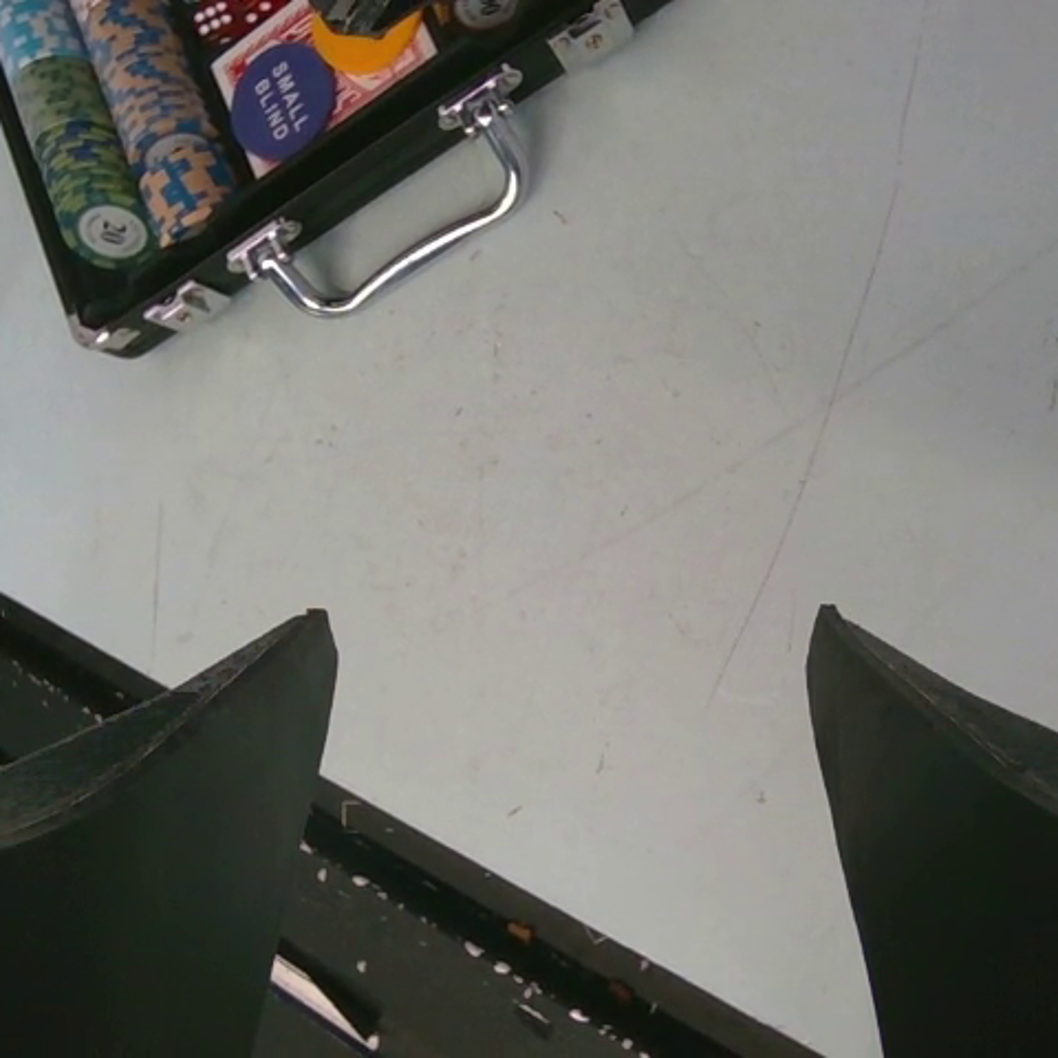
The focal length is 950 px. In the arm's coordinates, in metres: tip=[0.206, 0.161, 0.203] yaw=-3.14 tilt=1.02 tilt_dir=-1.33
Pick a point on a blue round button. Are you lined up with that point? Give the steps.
Blue round button: at (285, 82)
Where the gripper would land if lowered vertically: (770, 619)
Gap right in the picture ≈ -0.183 m
Gap up in the picture ≈ 0.212 m
Picture right, in the arm's axes = (cos(yaw), sin(yaw)) = (cos(-3.14), sin(-3.14)) = (-1.000, -0.002)
Picture up, in the arm's axes = (-sin(yaw), cos(yaw)) = (0.002, -1.000)
Move = gap right × picture right + gap up × picture up = -0.183 × (-1.000, -0.002) + 0.212 × (0.002, -1.000) = (0.183, -0.212) m
New position = tip + move = (0.206, 0.161) + (0.183, -0.212) = (0.389, -0.051) m
Length of the move = √(0.183² + (-0.212)²) = 0.280 m
Lined up (within 0.02 m)? 0.280 ≥ 0.02, so no
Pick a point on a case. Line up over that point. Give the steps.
Case: at (448, 109)
Where the gripper would land if lowered vertically: (770, 619)
Gap right in the picture ≈ -0.108 m
Gap up in the picture ≈ 0.185 m
Picture right, in the arm's axes = (cos(yaw), sin(yaw)) = (cos(-3.14), sin(-3.14)) = (-1.000, -0.002)
Picture up, in the arm's axes = (-sin(yaw), cos(yaw)) = (0.002, -1.000)
Move = gap right × picture right + gap up × picture up = -0.108 × (-1.000, -0.002) + 0.185 × (0.002, -1.000) = (0.108, -0.185) m
New position = tip + move = (0.206, 0.161) + (0.108, -0.185) = (0.314, -0.024) m
Length of the move = √(0.108² + (-0.185)²) = 0.214 m
Lined up already (within 0.02 m)? 0.214 ≥ 0.02, so no
